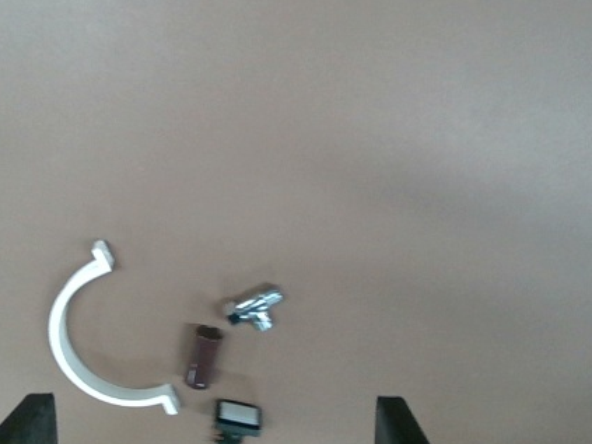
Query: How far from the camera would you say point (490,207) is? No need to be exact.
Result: 57 centimetres
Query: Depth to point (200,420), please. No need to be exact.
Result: 60 centimetres
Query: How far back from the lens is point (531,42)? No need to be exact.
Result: 54 centimetres
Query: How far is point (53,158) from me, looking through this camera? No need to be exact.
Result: 51 centimetres
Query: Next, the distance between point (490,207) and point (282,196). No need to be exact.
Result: 22 centimetres
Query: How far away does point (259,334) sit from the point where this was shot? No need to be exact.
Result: 58 centimetres
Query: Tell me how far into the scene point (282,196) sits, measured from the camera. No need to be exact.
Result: 54 centimetres
